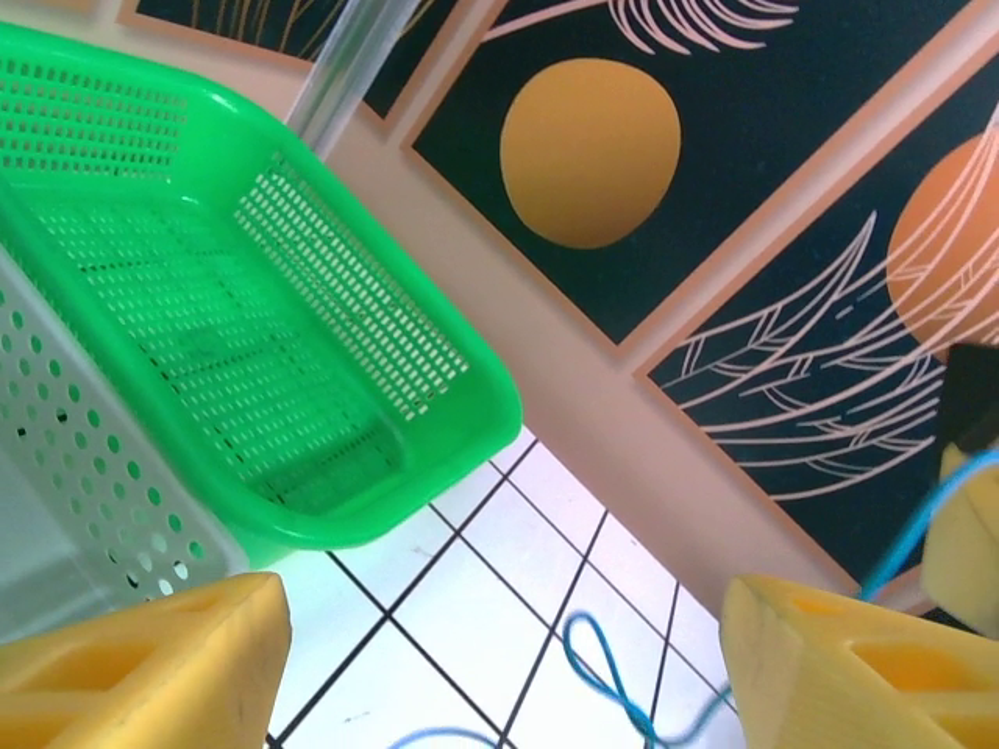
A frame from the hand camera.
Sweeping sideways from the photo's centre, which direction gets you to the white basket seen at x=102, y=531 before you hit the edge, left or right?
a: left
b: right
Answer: a
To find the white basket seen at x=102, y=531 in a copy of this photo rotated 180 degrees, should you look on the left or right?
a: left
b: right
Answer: b
